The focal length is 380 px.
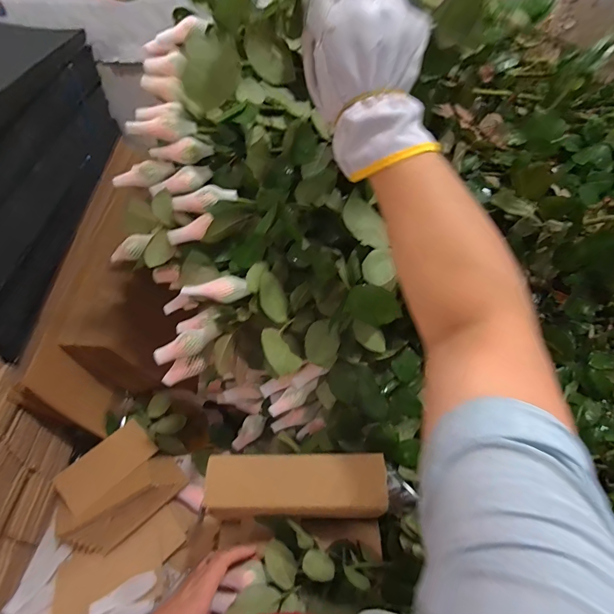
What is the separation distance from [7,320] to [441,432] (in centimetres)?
56.6

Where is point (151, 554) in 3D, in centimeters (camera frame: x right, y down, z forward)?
(-22.1, 35.1, 53.5)

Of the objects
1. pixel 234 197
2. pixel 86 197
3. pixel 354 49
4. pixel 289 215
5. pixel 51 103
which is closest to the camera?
pixel 354 49

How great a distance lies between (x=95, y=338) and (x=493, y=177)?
658 mm

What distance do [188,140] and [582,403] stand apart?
2.365ft

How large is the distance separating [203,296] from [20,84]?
0.411 metres

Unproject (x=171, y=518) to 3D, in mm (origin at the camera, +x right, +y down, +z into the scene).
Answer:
(-201, 314, 557)

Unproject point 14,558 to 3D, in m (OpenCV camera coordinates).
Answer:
(-0.395, 0.339, 0.508)

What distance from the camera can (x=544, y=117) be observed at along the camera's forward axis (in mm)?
400

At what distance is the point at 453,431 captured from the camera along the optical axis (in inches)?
8.60

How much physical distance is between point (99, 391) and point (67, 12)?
70.0 centimetres

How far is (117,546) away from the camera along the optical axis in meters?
0.538

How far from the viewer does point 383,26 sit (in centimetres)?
28.9

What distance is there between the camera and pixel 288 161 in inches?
18.91

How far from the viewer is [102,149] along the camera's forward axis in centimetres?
75.5

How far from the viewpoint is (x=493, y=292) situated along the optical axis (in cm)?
25.5

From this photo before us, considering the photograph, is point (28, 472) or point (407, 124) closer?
point (407, 124)

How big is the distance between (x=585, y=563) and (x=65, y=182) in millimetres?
800

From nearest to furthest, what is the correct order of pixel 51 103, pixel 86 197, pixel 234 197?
1. pixel 234 197
2. pixel 51 103
3. pixel 86 197

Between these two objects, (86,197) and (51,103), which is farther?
(86,197)

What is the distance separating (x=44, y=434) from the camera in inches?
22.18

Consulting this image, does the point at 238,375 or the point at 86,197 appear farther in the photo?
the point at 86,197

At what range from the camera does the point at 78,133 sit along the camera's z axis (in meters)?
0.685
